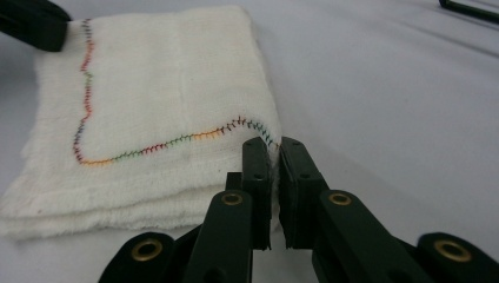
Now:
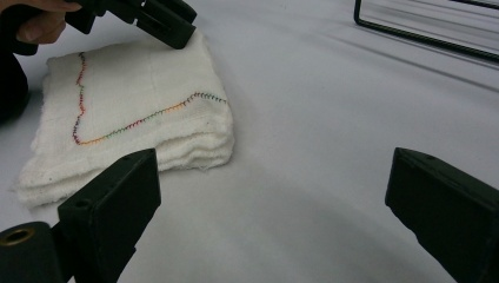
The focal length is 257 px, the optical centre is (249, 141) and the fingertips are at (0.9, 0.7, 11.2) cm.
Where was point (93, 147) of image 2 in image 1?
[98, 173]
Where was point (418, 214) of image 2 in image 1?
out of view
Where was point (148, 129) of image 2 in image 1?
[171, 161]
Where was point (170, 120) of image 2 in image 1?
[201, 154]
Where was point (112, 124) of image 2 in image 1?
[124, 142]
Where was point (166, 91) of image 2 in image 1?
[198, 105]
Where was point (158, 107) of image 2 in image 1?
[185, 129]
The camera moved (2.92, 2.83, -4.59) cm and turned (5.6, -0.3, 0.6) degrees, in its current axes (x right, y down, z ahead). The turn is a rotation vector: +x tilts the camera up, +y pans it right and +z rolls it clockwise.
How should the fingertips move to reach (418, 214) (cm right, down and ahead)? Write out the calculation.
Match in image 1: out of view, so can't triangulate
Depth ≈ 8.0 cm
Right of the camera = (x − centre x) × depth ÷ focal length = (418 − 249) × 8.0 ÷ 257 = 5.3 cm
Down from the camera = (y − centre y) × depth ÷ focal length = (214 − 141) × 8.0 ÷ 257 = 2.3 cm
From the fingertips = (right, down, depth) − fingertips = (5.3, 2.3, 8.0) − (0.9, 0.7, 11.2) = (4.4, 1.6, -3.2) cm
Would closing now pinch that exact spot? maybe
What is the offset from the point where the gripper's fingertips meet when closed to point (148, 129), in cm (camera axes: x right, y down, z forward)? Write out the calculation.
Match in image 1: (171, 161)
Lens distortion: small
With the camera's turn undone = (171, 161) rotated by (-5.6, 0.3, -0.6) degrees = (172, 187)
Parallax in y = 187 − 129 = 58 px
Pixels from centre = 187 − 141 = 46 px
Depth = (focal length × move down − pixels from centre × move ahead) ÷ parallax = (257 × 2.83 − 46 × (-4.59)) ÷ 58 = (727.31 − (-211.14)) ÷ 58 = 938.45 ÷ 58 = 16.2 cm
Right of the camera = (x − centre x) × depth ÷ focal length = (148 − 249) × 16.2 ÷ 257 = -6.4 cm
Down from the camera = (y − centre y) × depth ÷ focal length = (129 − 141) × 16.2 ÷ 257 = -0.8 cm
From the fingertips = (right, down, depth) − fingertips = (-6.4, -0.8, 16.2) − (0.9, 0.7, 11.2) = (-7.3, -1.5, 5.0) cm
Would closing now pinch that exact spot? no
